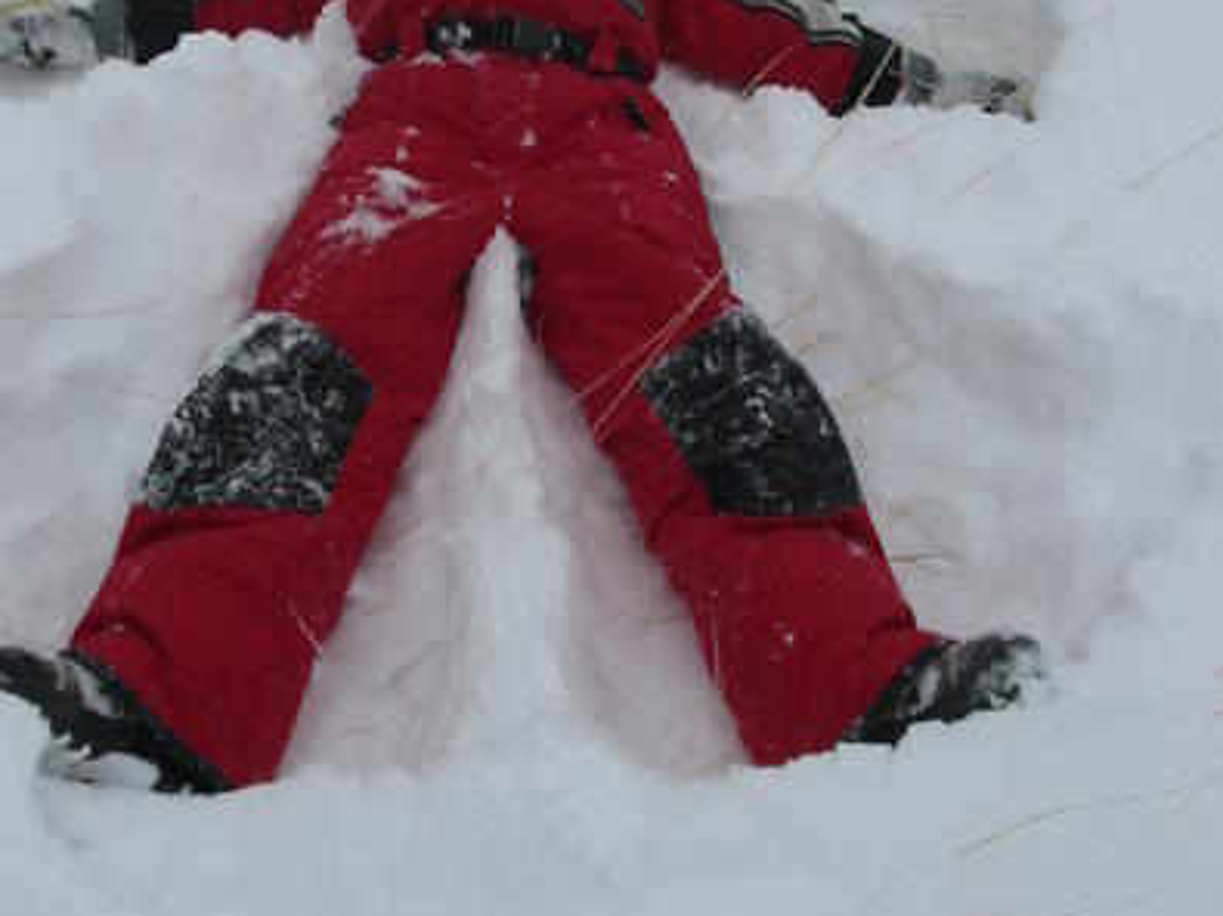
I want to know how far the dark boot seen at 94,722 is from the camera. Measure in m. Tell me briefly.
About 1.73 m from the camera.
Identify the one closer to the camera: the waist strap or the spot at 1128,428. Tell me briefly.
I'd say the spot at 1128,428.
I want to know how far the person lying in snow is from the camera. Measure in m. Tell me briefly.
Looks like 2.11 m.
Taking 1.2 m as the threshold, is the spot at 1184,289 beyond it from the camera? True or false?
True
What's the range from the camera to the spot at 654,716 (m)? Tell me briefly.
1.94 m, roughly.
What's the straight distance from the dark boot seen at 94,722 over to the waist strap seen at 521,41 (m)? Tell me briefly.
It's about 1.02 m.
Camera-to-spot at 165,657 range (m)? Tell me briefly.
1.81 m from the camera.
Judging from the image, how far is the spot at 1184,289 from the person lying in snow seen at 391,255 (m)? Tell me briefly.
Approximately 0.91 m.
